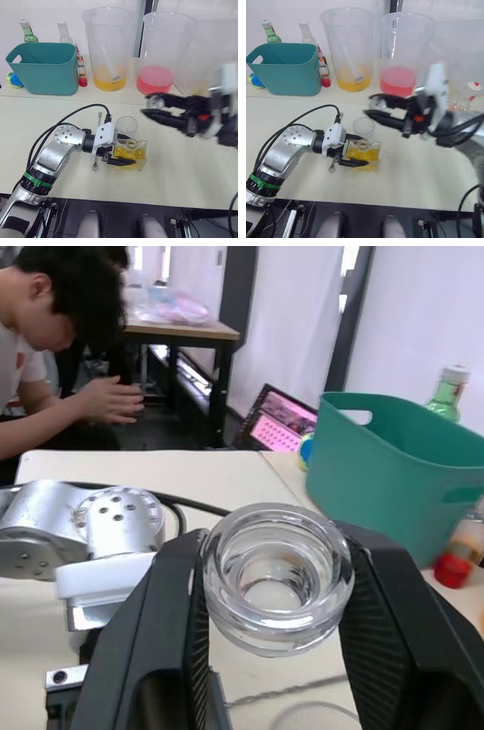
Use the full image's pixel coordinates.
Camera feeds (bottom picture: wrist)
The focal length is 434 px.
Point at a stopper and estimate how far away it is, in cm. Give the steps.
Pixel: (277, 576)
Endpoints: (272, 503), (285, 655)
Apparent size = √((285 − 272)² + (655 − 503)²) = 153 px
Real size ≈ 3.1 cm
Distance = focal length × real size ÷ apparent size = 434 × 3.1 ÷ 153 = 8.8 cm
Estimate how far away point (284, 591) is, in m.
0.092
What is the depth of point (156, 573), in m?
0.074
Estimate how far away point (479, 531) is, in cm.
50.9
